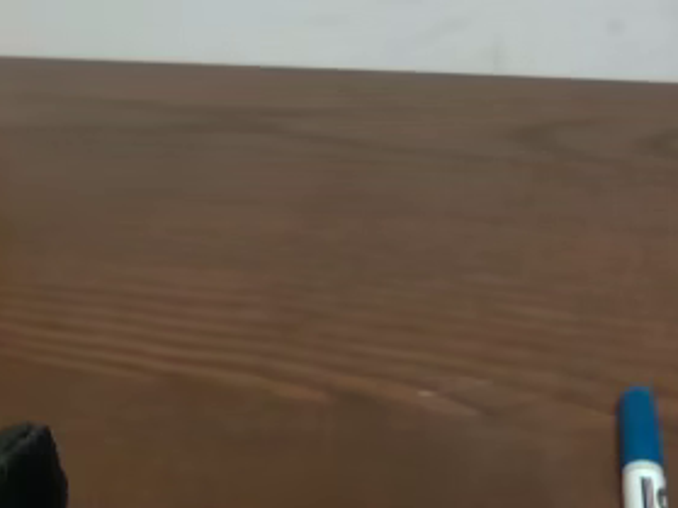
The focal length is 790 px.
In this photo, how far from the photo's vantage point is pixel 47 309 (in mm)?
412

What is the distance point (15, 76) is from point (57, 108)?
92 millimetres

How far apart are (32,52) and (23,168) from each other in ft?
0.758

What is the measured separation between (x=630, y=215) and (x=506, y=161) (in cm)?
9.2

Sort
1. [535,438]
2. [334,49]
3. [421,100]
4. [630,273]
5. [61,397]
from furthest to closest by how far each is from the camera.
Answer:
[334,49] > [421,100] > [630,273] > [61,397] > [535,438]

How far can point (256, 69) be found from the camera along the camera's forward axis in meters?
0.661

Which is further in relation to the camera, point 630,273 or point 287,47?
point 287,47

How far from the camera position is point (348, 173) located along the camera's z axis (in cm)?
50.1

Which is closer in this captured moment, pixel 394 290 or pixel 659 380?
pixel 659 380

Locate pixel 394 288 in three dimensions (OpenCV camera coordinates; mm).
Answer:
(29, 17, 398)

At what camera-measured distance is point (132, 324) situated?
396mm

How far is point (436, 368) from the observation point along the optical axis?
349mm

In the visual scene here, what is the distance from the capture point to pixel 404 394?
337mm

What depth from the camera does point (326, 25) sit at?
0.628 m

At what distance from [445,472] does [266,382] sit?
9.2 cm

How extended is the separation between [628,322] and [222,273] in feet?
0.676

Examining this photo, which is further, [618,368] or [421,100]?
[421,100]

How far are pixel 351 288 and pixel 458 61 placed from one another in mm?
283

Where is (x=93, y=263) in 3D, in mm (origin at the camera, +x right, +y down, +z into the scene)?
(-131, 4, 444)

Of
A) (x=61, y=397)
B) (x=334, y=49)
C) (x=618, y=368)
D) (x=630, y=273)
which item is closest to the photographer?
(x=618, y=368)

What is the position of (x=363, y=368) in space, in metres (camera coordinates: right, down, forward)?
(0.012, 0.050, 0.354)

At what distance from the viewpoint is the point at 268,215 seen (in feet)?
1.536

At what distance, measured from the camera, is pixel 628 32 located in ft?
1.831
